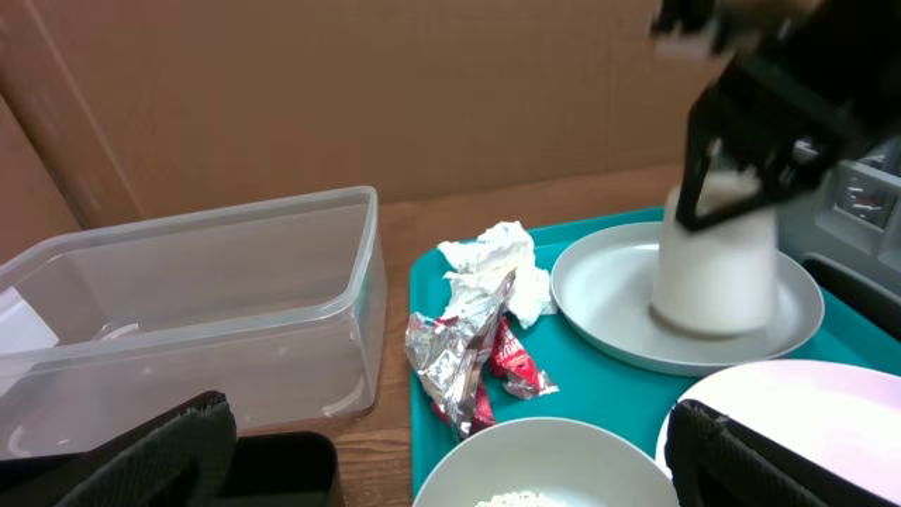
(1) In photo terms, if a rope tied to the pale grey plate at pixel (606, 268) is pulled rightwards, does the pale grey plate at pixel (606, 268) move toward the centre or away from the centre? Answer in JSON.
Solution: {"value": "away from the centre"}
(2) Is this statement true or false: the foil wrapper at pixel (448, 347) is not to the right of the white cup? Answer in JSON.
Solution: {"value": "true"}
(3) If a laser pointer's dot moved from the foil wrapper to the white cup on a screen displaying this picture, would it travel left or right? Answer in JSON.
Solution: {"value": "right"}
